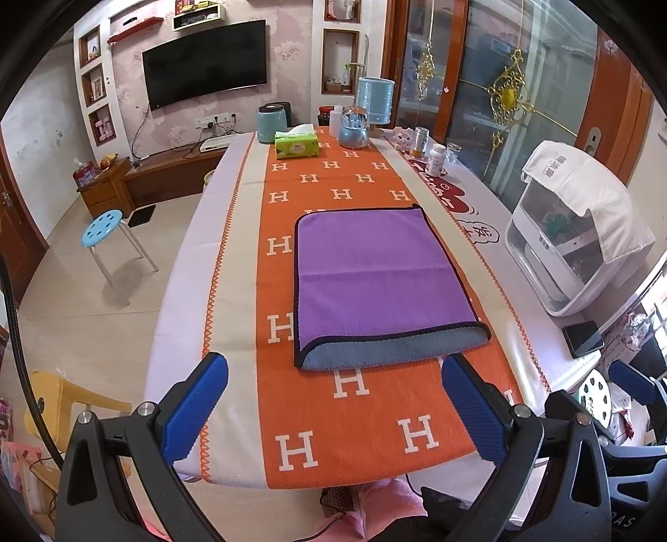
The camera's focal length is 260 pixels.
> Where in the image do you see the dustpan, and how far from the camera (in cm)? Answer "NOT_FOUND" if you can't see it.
NOT_FOUND
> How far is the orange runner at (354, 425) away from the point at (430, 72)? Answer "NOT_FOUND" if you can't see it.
Somewhere around 149.0 cm.
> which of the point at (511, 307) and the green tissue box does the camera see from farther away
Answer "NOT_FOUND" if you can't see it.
The more distant is the green tissue box.
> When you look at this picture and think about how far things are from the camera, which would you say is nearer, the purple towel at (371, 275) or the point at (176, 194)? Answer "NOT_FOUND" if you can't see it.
The purple towel at (371, 275) is in front.
